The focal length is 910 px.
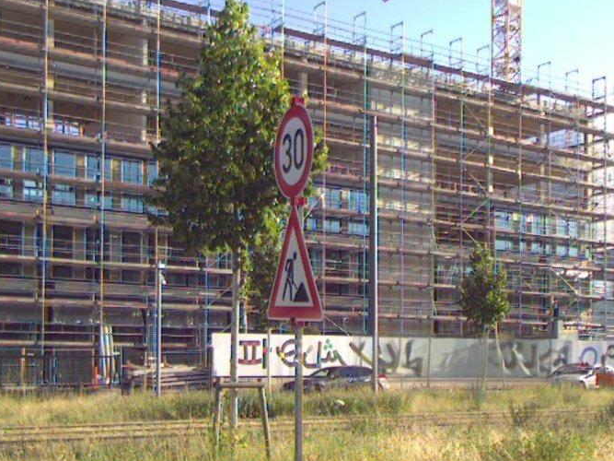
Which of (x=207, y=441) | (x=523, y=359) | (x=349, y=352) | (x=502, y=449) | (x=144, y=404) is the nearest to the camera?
(x=502, y=449)

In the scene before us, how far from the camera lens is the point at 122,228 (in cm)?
4975

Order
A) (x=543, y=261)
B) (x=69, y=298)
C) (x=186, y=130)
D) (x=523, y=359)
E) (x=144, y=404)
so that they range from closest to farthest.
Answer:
(x=186, y=130), (x=144, y=404), (x=69, y=298), (x=523, y=359), (x=543, y=261)

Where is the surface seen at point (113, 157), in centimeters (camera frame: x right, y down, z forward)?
(-1044, -376, 4899)

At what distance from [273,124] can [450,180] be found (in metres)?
59.0

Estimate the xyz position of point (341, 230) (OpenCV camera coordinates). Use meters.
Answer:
(2.15, 0.09, 57.91)

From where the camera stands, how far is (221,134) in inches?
440

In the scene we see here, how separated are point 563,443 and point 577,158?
216 feet

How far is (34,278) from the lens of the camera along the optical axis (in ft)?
150

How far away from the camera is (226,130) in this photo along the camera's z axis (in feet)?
35.2

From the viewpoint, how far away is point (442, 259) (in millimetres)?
62501

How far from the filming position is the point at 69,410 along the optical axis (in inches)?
835

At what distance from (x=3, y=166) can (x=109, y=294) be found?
339 inches

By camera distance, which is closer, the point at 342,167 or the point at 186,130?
the point at 186,130

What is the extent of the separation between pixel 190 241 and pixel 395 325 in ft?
162

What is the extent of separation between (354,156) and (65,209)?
68.3ft

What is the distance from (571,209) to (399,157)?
56.9ft

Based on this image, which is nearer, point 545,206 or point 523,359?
point 523,359

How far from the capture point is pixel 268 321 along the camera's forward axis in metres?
5.95

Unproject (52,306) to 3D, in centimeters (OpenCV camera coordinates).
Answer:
(-1322, 375, 4603)

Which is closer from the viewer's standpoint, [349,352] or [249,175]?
[249,175]

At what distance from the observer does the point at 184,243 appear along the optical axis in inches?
443

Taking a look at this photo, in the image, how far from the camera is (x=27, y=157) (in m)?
44.4
